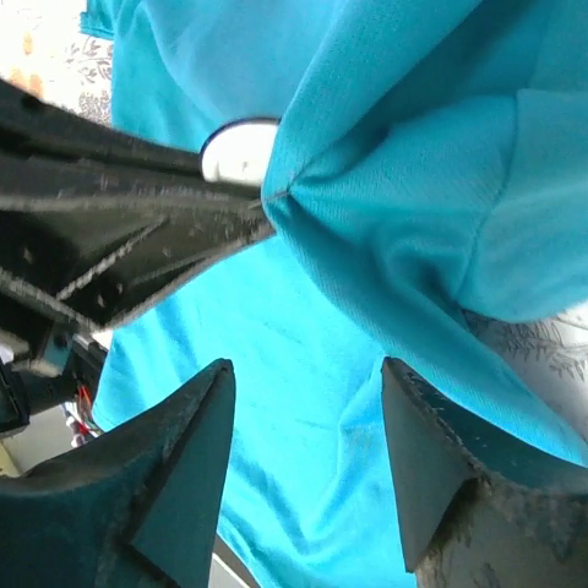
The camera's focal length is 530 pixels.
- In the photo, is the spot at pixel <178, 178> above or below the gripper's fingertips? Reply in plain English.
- In the photo, the spot at pixel <178, 178> is above the gripper's fingertips.
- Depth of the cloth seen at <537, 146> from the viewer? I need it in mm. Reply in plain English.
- Its depth is about 181 mm.
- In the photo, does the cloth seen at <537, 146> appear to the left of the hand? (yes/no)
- no
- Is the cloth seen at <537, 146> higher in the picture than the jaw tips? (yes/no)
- Yes.
